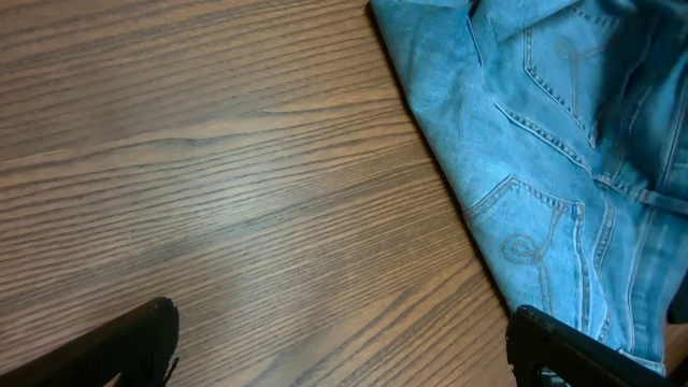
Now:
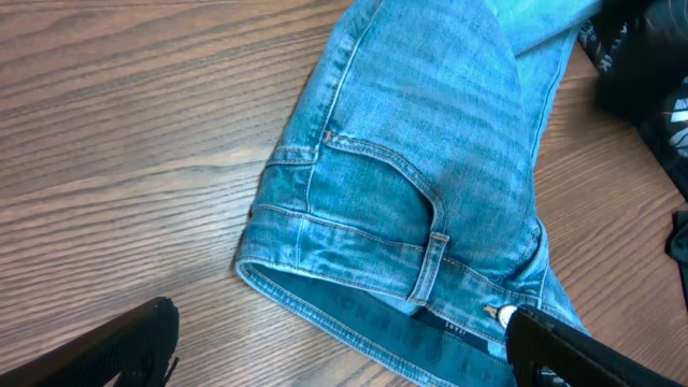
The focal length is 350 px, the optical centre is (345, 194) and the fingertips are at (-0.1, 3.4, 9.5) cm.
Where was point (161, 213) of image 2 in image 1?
[134, 188]
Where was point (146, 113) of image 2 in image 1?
[113, 82]
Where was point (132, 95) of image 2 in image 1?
[97, 62]
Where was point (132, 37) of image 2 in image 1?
[96, 1]
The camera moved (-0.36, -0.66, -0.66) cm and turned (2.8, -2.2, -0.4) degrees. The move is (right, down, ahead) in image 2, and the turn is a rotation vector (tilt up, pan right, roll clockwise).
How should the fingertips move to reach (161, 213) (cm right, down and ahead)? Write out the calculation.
Match in image 1: (134, 188)
Lens distortion: small, but the parallax is too slight for a reliable depth
Depth by eye ≈ 22.8 cm
Right of the camera = (x − centre x) × depth ÷ focal length = (161 − 345) × 22.8 ÷ 350 = -12.0 cm
Down from the camera = (y − centre y) × depth ÷ focal length = (213 − 194) × 22.8 ÷ 350 = 1.2 cm
From the fingertips = (right, down, depth) − fingertips = (-12.0, 1.2, 22.8) − (-0.1, 3.4, 9.5) = (-11.9, -2.2, 13.3) cm
Would the fingertips close on that exact spot? no
